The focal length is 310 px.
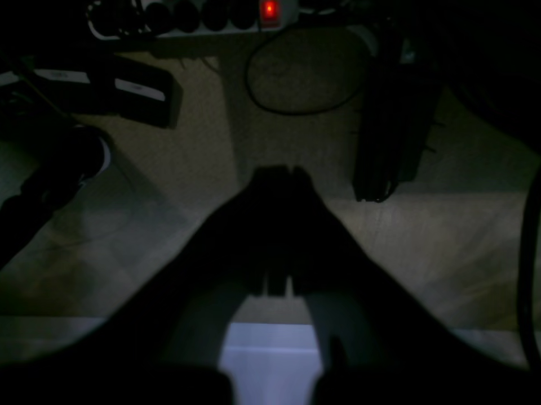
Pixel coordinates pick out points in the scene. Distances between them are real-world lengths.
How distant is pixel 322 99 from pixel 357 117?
8.4 cm

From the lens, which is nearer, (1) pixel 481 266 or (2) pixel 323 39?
(2) pixel 323 39

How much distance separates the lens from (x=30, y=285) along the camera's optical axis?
1.14m

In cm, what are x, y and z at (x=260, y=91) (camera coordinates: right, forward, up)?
(-2.0, 63.3, 22.8)

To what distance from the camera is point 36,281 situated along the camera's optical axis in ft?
3.68

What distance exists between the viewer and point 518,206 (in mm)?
745

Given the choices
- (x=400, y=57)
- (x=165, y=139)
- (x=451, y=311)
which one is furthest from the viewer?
(x=451, y=311)

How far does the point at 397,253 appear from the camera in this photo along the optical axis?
87.7 cm

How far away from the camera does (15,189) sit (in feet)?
2.77

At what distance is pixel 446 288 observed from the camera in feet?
3.12

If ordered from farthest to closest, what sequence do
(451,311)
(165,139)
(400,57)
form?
(451,311)
(165,139)
(400,57)

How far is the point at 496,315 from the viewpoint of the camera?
3.322ft

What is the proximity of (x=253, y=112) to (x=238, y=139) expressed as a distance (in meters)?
0.07

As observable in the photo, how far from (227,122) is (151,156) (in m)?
0.22

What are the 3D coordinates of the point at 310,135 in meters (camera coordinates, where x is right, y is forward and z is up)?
(0.088, 0.679, 0.149)

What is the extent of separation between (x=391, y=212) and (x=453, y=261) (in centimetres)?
27.7

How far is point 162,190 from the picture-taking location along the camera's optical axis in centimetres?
81.4

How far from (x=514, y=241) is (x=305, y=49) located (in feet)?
2.46

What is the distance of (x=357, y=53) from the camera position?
0.57 m

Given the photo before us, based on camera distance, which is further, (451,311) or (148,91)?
(451,311)

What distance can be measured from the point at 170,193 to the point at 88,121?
25.0 cm

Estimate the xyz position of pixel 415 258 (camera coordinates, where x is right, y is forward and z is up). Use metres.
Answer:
(0.420, 0.884, -0.163)

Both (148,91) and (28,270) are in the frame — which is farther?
(28,270)
